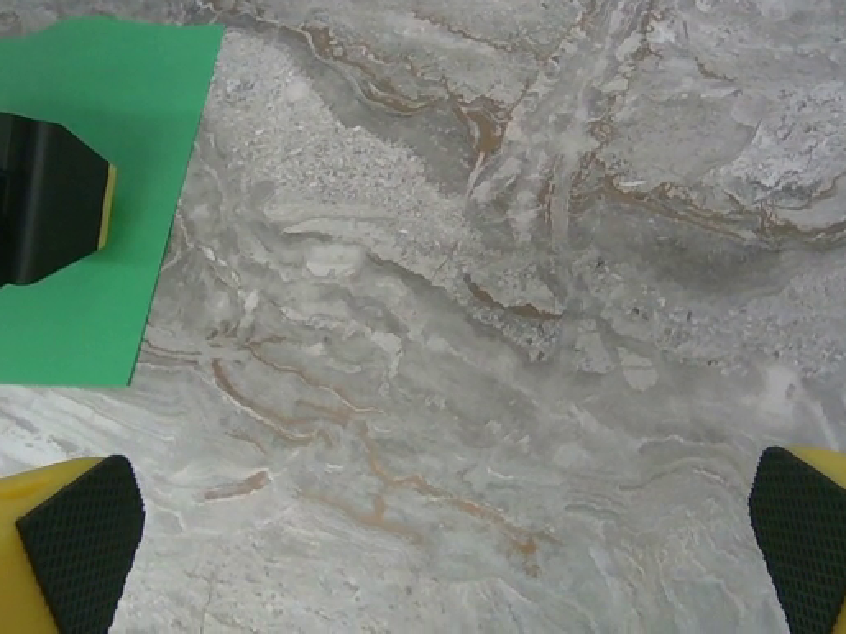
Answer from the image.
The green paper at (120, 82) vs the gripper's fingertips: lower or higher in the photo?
higher
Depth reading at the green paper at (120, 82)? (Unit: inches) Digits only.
12.9
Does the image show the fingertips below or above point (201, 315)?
below
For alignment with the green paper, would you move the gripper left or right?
left
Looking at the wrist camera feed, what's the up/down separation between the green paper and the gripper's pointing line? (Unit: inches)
up by 0.2
